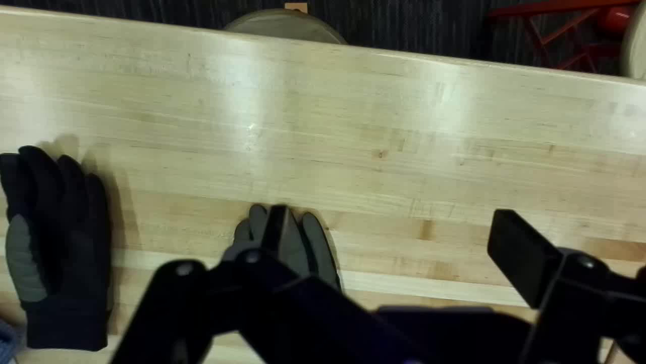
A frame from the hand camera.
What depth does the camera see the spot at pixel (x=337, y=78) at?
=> 38.9 centimeters, roughly.
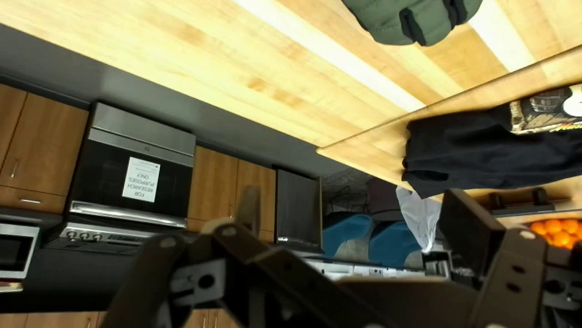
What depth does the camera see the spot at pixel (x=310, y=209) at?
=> 378.2 centimeters, roughly.
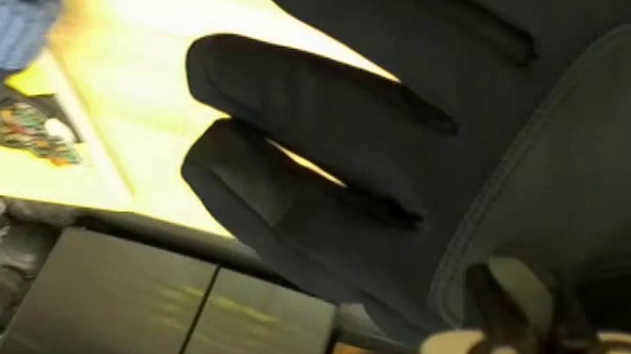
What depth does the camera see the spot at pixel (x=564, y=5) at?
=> 17.0 centimeters, roughly.
